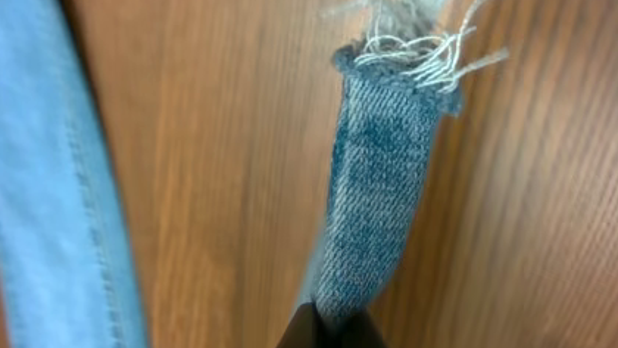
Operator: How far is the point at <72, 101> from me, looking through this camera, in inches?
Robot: Depth: 14.5 in.
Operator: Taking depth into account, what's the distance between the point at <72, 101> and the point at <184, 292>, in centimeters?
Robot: It comes to 17.2 cm.
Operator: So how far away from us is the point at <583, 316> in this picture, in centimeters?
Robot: It's about 26.8 cm away.
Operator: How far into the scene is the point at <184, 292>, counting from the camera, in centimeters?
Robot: 39.4 cm from the camera.
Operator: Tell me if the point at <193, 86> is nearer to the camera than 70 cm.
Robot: yes
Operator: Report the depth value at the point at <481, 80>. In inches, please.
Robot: It's roughly 9.7 in from the lens.
